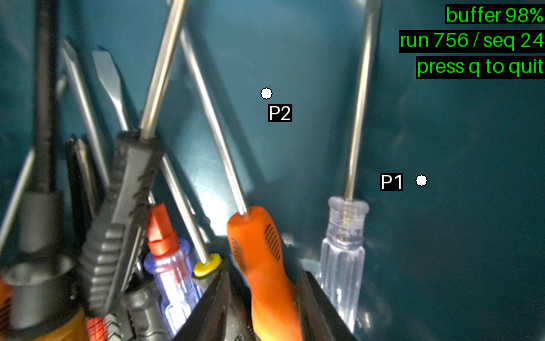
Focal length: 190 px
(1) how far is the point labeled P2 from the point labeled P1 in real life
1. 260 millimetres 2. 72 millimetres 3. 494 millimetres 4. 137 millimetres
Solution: 2
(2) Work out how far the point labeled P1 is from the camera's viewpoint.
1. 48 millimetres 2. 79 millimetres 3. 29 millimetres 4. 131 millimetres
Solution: 2
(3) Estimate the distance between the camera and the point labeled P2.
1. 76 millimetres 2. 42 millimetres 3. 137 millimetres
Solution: 1
